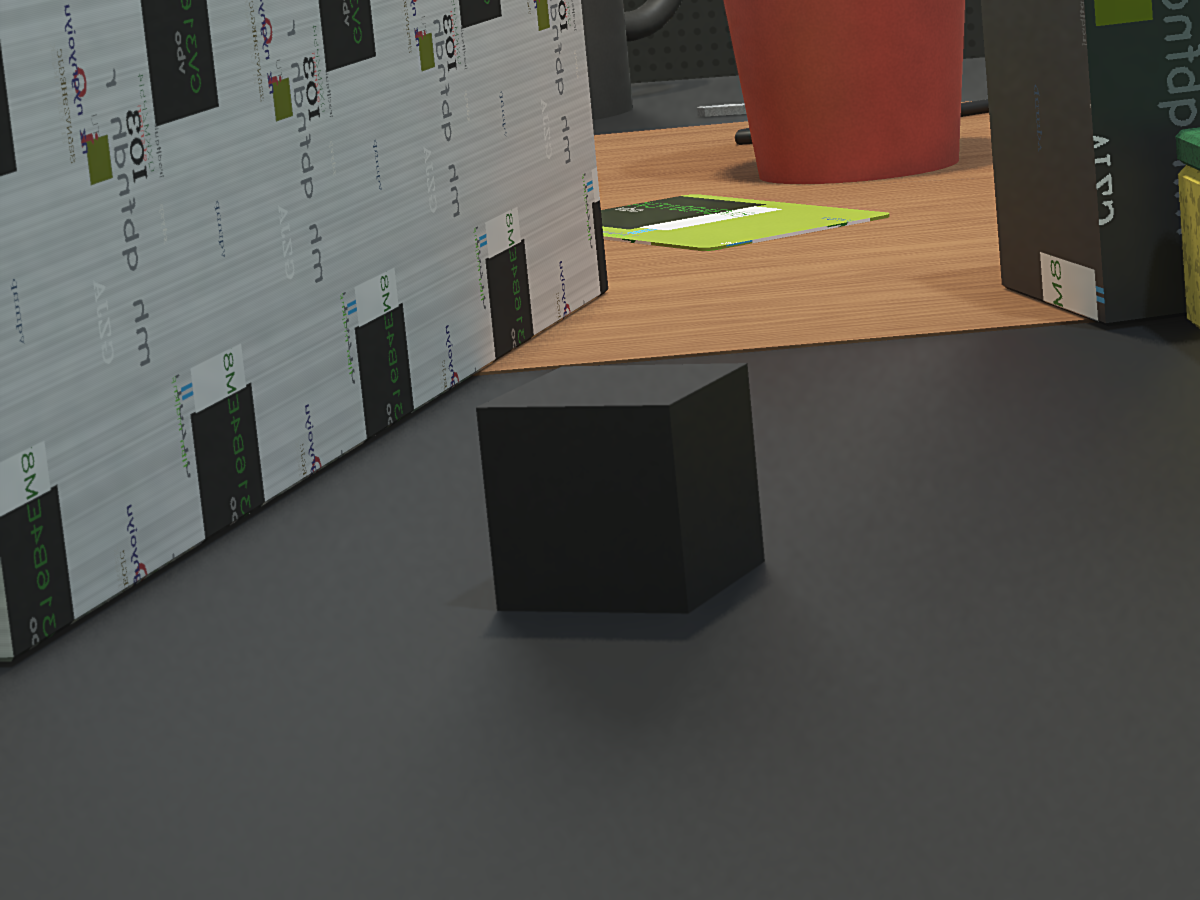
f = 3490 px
the spot at column 433, row 4/the cube near column 621, row 488 closer to camera	The cube near column 621, row 488
lens-to-card near column 721, row 221 distance	841 millimetres
camera range to the spot at column 1031, row 411	584 millimetres
camera range to the spot at column 1061, row 801	374 millimetres
camera-to-spot at column 990, row 69 distance	696 millimetres
depth reading for the spot at column 1090, row 121	645 millimetres
the spot at column 544, row 723 camera depth	423 millimetres
range the spot at column 1031, row 411 to the card near column 721, row 221	265 millimetres
